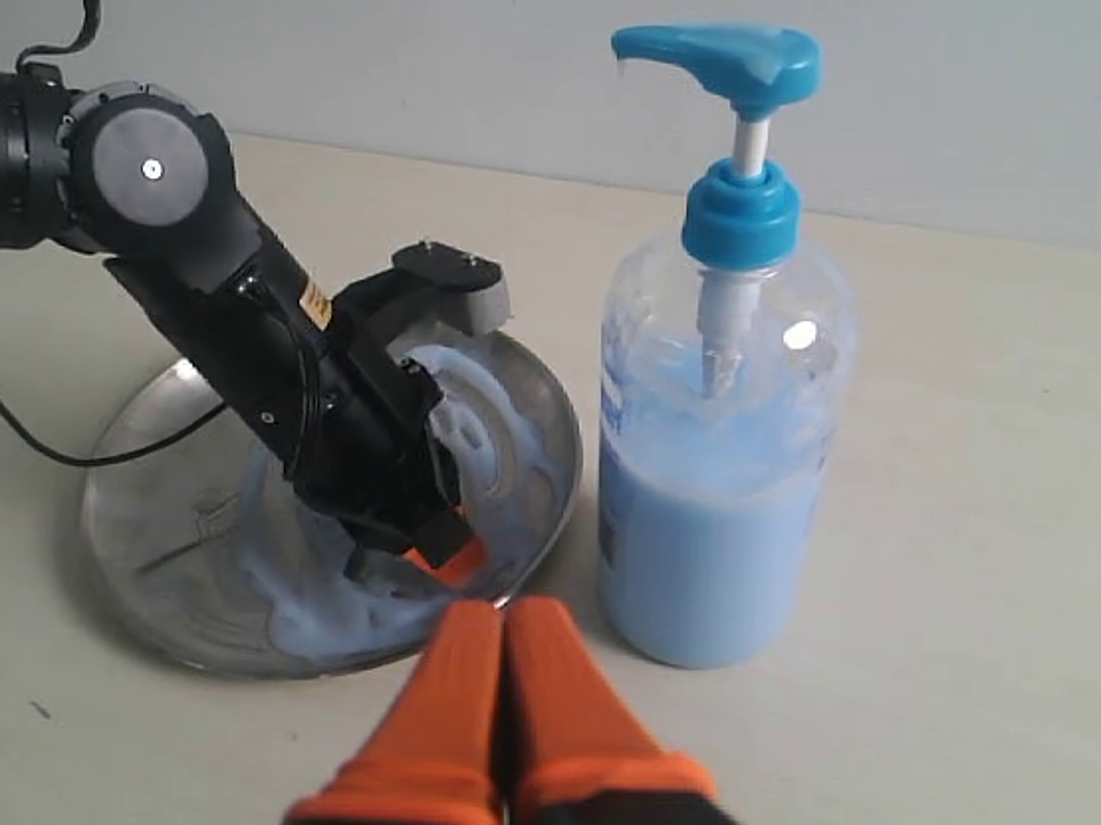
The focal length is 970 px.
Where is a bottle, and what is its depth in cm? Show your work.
Position in the image: (729, 322)
Edge pixels: (601, 345), (853, 349)
Span in pixels = √((853 − 601)² + (349 − 345)²) = 252 px
True span ≈ 8.5 cm
Depth = focal length × true span ÷ span in pixels = 970 × 8.5 ÷ 252 = 32.7 cm
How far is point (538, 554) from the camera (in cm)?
45.7
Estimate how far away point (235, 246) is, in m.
0.362
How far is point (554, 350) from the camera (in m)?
0.582
